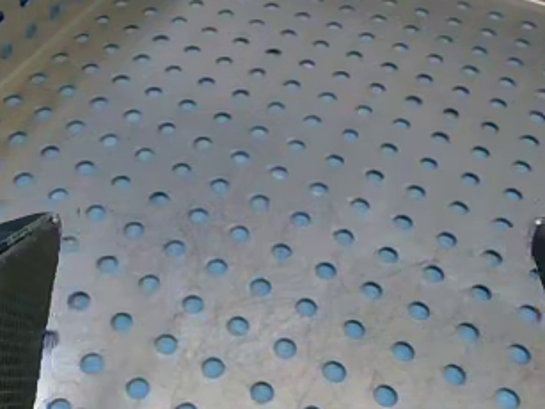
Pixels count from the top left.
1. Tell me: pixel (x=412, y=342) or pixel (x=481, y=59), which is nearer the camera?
pixel (x=412, y=342)
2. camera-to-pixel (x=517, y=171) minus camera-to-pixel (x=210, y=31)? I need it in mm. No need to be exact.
approximately -40 millimeters
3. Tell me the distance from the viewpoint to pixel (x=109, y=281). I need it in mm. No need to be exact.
approximately 207 millimeters
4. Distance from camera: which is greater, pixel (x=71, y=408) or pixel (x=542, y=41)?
pixel (x=542, y=41)
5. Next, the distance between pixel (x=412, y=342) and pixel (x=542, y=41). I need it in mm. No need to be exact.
approximately 163 millimeters
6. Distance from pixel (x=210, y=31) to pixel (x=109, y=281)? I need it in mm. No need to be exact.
approximately 131 millimeters
